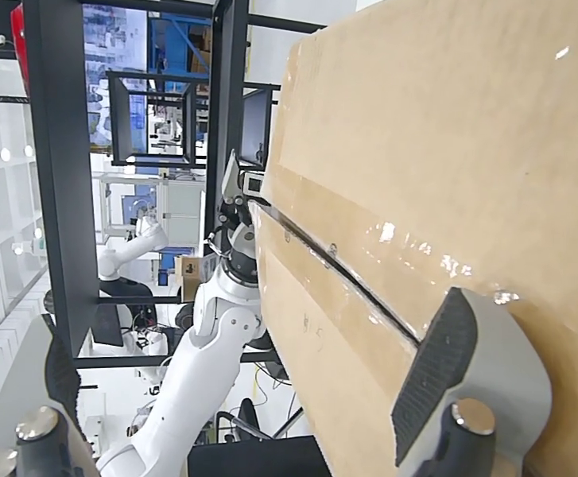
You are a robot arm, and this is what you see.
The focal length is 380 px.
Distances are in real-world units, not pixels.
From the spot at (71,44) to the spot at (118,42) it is 316.5 centimetres.
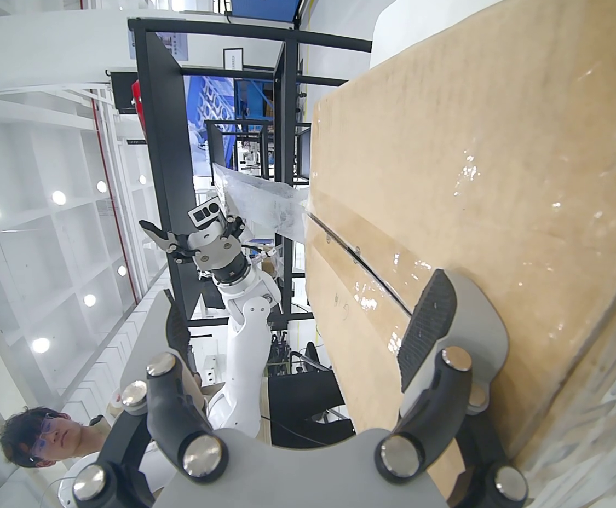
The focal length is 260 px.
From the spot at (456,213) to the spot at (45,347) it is 491.8 centimetres.
